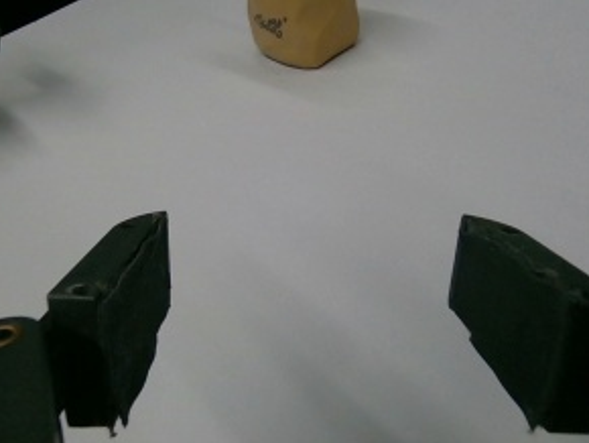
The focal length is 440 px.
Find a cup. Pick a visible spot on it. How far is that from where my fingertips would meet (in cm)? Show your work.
Where the fingertips would meet: pixel (302, 233), depth: about 11.2 cm
Cup: pixel (303, 13), depth: about 29.5 cm
Forward = object depth - fingertip depth = 29.5 - 11.2 = 18.3 cm
Right of the fingertips: about 1.5 cm
Down from the fingertips: about -13.6 cm
Straight-line distance = sqrt(forward^2 + right^2 + down^2) = sqrt(18.3^2 + 1.5^2 + (-13.6)^2) = 22.8 cm
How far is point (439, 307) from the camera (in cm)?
17.4
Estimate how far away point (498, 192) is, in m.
0.207
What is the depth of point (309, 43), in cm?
30.9
